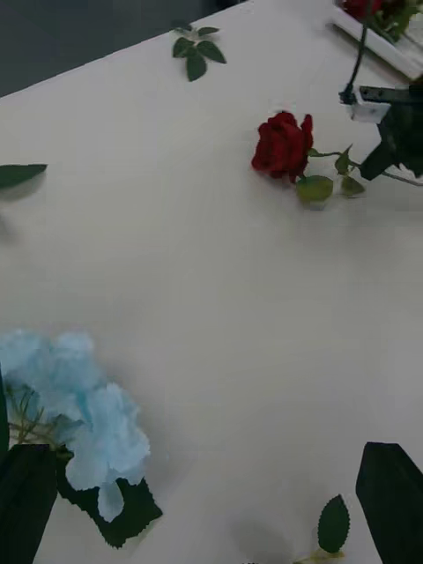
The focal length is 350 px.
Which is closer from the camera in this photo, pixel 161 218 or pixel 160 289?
pixel 160 289

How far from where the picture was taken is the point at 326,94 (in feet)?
2.080

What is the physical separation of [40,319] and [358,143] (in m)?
0.566

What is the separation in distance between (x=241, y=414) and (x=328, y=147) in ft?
1.476

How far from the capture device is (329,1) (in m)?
0.719

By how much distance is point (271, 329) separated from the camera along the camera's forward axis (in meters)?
0.396

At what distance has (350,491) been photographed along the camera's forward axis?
0.338 m

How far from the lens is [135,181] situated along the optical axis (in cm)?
44.1

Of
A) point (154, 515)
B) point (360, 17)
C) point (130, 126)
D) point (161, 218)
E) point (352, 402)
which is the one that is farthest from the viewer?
point (360, 17)

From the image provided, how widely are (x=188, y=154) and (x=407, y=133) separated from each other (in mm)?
280

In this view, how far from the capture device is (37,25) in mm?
1678

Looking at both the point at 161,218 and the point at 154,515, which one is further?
the point at 161,218

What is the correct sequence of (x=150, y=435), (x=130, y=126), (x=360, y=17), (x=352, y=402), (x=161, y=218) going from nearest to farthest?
(x=150, y=435) < (x=352, y=402) < (x=161, y=218) < (x=130, y=126) < (x=360, y=17)

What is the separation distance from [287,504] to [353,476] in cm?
7.8

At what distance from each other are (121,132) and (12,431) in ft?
1.249

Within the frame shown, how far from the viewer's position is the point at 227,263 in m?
0.420

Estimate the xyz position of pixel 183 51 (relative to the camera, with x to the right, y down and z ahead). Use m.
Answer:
(-0.044, -0.391, 0.579)

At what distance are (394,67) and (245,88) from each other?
406 mm

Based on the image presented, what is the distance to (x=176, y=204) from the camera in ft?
1.443

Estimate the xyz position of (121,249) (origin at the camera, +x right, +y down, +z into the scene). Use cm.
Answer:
(-10.0, -3.7, 39.3)

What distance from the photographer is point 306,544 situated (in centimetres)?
30.9

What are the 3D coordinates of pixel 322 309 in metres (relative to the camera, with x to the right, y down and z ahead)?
(0.138, 0.034, 0.424)

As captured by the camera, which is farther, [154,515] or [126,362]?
[126,362]
